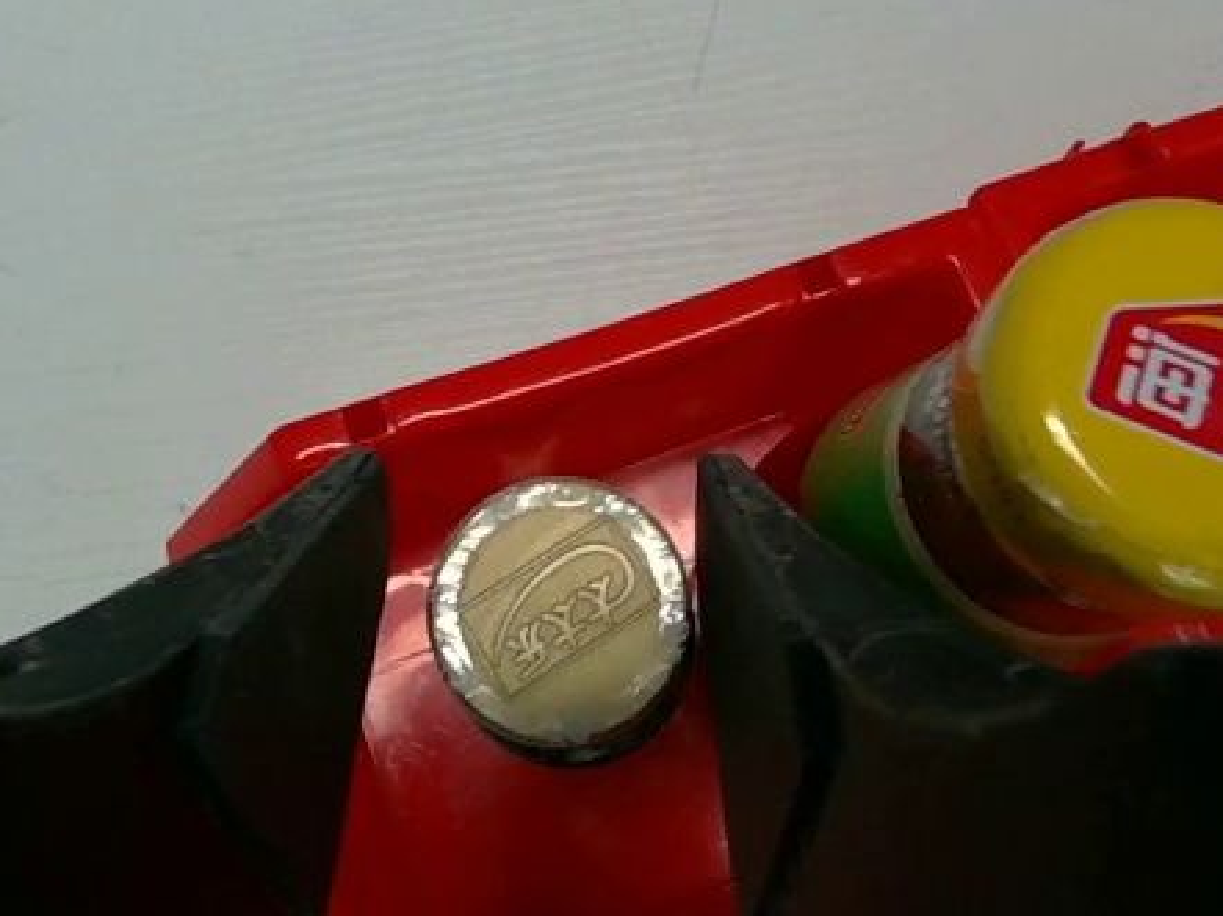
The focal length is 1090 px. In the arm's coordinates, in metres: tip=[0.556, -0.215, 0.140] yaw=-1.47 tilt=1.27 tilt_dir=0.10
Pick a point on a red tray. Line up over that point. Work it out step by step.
Red tray: at (502, 881)
Going straight down, the gripper lands at: (551, 611)
Gap right in the picture ≈ -0.010 m
Gap up in the picture ≈ -0.059 m
Picture right, in the arm's axes = (cos(yaw), sin(yaw)) = (cos(-1.47), sin(-1.47)) = (0.101, -0.995)
Picture up, in the arm's axes = (-sin(yaw), cos(yaw)) = (0.995, 0.101)
Move = gap right × picture right + gap up × picture up = -0.010 × (0.101, -0.995) + (-0.059) × (0.995, 0.101) = (-0.060, 0.004) m
Target = tip + move = (0.556, -0.215) + (-0.060, 0.004) = (0.496, -0.211) m
Length of the move = √((-0.060)² + 0.004²) = 0.060 m
Lined up already (within 0.02 m)? 0.060 ≥ 0.02, so no
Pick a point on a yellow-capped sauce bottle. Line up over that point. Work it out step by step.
Yellow-capped sauce bottle: at (1171, 427)
Going straight down, the gripper lands at: (551, 611)
Gap right in the picture ≈ 0.049 m
Gap up in the picture ≈ -0.015 m (measured parallel to the ground, though from here the point appears above the landing spot)
Picture right, in the arm's axes = (cos(yaw), sin(yaw)) = (cos(-1.47), sin(-1.47)) = (0.101, -0.995)
Picture up, in the arm's axes = (-sin(yaw), cos(yaw)) = (0.995, 0.101)
Move = gap right × picture right + gap up × picture up = 0.049 × (0.101, -0.995) + (-0.015) × (0.995, 0.101) = (-0.010, -0.050) m
Target = tip + move = (0.556, -0.215) + (-0.010, -0.050) = (0.546, -0.265) m
Length of the move = √((-0.010)² + (-0.050)²) = 0.051 m
Lined up already (within 0.02 m)? 0.051 ≥ 0.02, so no
